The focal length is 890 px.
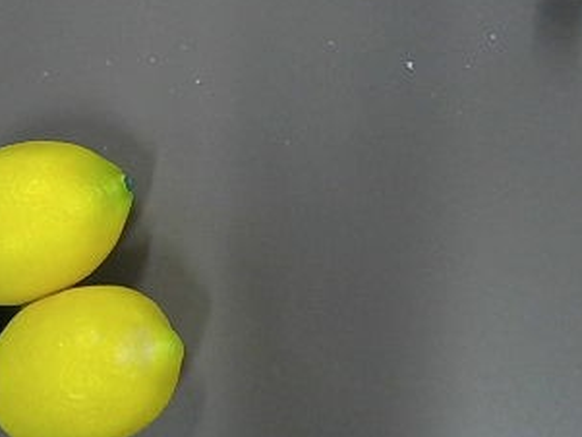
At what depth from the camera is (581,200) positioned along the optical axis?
0.361 meters

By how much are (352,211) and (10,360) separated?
15.1cm

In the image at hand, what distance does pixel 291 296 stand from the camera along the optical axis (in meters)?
0.395

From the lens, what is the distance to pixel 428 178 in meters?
0.379

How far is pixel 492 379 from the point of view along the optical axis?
0.371 m

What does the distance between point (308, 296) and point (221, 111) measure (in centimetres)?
9.2

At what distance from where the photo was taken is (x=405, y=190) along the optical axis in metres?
0.381

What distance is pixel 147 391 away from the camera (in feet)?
1.197

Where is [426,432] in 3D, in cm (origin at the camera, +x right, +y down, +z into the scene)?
(5.7, 8.9, 37.9)

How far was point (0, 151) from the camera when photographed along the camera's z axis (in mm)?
385

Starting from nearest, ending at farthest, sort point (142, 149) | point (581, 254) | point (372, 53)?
point (581, 254), point (372, 53), point (142, 149)

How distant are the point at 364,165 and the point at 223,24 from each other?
92mm

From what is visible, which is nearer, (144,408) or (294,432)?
(144,408)

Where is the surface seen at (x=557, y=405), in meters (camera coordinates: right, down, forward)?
(0.109, 0.076, 0.364)

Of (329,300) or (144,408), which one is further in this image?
(329,300)

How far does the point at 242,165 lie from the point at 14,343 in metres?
0.119

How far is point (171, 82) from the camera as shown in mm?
412

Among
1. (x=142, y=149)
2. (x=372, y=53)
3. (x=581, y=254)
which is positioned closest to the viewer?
(x=581, y=254)

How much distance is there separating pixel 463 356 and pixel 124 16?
0.715 feet

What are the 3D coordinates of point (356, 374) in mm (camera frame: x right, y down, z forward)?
(28, 66, 387)

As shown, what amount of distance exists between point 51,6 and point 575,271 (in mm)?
270

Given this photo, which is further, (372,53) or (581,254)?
(372,53)

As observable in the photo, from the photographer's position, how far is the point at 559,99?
36.3cm
